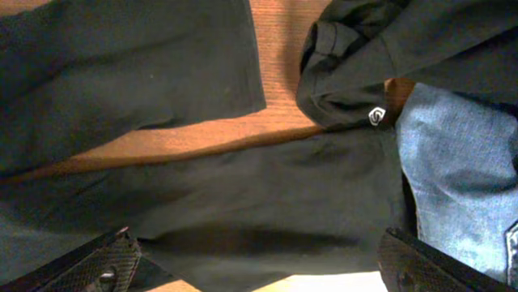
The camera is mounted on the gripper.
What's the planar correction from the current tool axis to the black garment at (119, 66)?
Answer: 14.1 cm to the left, 3.4 cm up.
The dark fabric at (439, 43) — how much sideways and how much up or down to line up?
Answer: 13.3 cm to the right, 6.0 cm up.
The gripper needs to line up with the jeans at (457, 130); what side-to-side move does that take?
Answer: 15.8 cm to the right.
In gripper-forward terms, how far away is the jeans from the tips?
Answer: Approximately 12.2 cm.
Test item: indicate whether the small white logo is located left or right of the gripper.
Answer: Right.
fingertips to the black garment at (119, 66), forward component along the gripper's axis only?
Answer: Approximately 20.2 cm.
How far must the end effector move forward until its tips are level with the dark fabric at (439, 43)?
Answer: Approximately 13.3 cm.
